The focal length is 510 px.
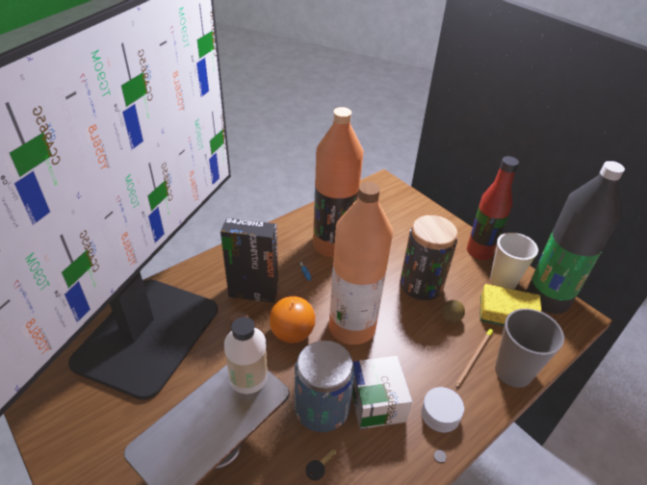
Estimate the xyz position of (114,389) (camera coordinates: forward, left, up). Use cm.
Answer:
(81.8, 33.2, -23.3)

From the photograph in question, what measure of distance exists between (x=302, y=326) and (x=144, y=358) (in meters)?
0.266

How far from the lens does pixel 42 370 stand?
0.674 meters

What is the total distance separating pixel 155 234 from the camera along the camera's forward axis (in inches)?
32.49

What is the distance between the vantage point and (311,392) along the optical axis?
70.9cm

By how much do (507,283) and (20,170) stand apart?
32.60 inches

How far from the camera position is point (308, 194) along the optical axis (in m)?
2.352

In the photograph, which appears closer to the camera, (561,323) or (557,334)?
(557,334)

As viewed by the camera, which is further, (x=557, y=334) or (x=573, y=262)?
(x=573, y=262)

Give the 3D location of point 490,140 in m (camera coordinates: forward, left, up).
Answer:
(1.189, -0.395, 0.242)

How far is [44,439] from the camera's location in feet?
2.486

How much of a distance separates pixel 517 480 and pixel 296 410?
37.55 inches

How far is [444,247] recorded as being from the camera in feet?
2.923

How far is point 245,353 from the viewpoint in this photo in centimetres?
68.2

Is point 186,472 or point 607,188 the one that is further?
point 607,188

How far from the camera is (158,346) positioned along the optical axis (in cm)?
87.2

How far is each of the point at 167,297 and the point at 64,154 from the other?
40.5 cm
